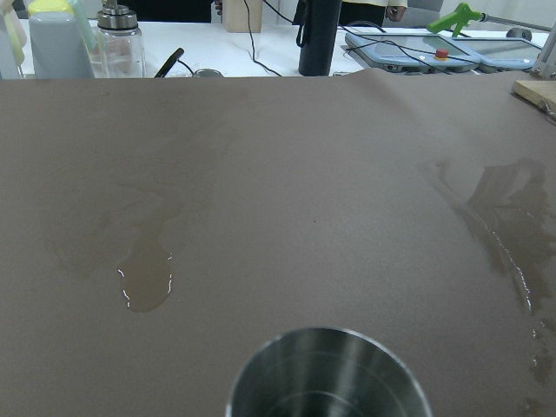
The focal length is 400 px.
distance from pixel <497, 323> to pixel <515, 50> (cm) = 115.9
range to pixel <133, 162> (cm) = 37.5
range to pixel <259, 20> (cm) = 108.9
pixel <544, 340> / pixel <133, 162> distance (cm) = 35.2
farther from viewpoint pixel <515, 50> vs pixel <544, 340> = pixel <515, 50>
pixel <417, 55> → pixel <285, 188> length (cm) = 79.2
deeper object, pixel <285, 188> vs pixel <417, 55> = pixel <417, 55>
